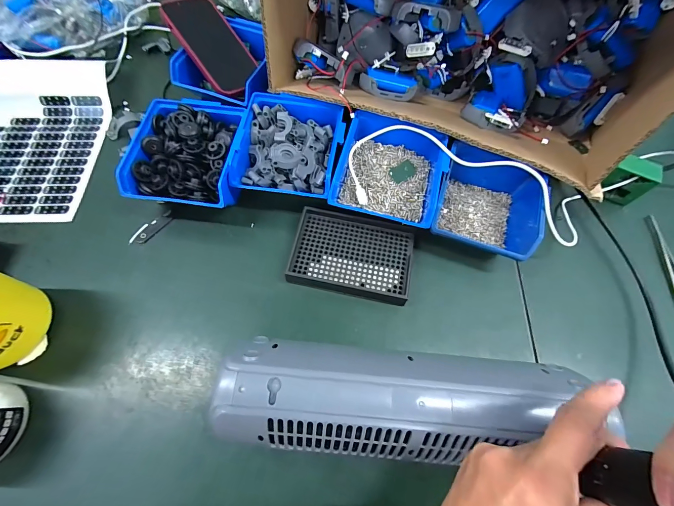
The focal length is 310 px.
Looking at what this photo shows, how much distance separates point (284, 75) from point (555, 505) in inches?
18.38

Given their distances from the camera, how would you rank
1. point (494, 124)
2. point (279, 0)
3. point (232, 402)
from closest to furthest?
point (232, 402), point (279, 0), point (494, 124)

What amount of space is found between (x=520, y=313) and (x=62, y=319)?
1.642ft

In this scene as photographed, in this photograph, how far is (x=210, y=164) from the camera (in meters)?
0.367

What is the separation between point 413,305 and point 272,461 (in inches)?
8.07

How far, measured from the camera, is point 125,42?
501 mm

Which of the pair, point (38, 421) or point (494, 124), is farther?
point (494, 124)

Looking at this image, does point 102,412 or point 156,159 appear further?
point 156,159

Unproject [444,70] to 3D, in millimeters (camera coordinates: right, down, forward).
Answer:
(153, -262, 444)

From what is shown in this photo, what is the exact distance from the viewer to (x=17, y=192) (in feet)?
1.305

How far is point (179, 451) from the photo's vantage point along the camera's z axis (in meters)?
0.287

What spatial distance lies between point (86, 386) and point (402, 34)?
1.755 feet

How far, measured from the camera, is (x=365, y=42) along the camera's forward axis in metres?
0.438

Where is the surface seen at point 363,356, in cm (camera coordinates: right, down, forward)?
(2.3, 8.9, 26.4)

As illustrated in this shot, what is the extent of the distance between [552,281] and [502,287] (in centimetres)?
5.8

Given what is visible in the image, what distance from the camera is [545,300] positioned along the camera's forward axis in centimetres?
35.2

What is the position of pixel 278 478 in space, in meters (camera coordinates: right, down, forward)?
(-0.053, 0.203, 0.278)

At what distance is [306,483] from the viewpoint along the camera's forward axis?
0.913 feet

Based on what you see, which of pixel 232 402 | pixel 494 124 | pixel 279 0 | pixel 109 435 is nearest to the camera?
pixel 232 402

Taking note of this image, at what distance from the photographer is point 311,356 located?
0.256 metres

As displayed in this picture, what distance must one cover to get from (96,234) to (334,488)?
382 mm

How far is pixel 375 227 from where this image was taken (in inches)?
14.61

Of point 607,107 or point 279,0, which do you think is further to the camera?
point 607,107
